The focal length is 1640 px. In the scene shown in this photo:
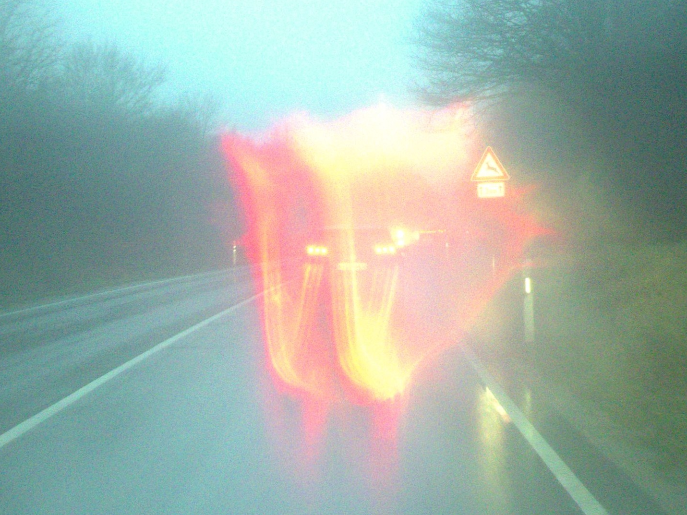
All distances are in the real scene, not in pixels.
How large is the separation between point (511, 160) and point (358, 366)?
34.3ft

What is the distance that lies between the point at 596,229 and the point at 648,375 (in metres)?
18.6

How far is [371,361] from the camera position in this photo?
85.9 ft

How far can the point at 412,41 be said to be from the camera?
35.3 m

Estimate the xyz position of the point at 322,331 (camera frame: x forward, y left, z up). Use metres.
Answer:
(26.07, 0.33, -1.17)

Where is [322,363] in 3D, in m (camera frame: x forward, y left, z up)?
(26.06, 0.33, -1.67)

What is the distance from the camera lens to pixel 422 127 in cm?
3544

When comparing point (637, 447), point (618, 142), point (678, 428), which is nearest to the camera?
point (637, 447)

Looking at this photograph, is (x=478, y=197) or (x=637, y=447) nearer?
(x=637, y=447)

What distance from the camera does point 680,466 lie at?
34.9 ft

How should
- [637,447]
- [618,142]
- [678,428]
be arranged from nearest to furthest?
[637,447]
[678,428]
[618,142]

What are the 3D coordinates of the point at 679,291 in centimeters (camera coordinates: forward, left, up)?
(2203, -451, -45)

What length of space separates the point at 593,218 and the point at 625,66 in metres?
3.27

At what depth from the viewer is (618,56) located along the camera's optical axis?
34.9m

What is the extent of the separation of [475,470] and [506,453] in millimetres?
750

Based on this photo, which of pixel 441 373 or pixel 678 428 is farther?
pixel 441 373

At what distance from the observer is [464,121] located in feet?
116

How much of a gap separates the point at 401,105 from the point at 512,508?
8.90m

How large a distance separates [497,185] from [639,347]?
1776 cm

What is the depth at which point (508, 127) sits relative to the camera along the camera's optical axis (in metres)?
35.3

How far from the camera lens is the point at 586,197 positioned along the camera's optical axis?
3523 cm

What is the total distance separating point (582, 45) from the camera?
35.0 metres

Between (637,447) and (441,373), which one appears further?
(441,373)
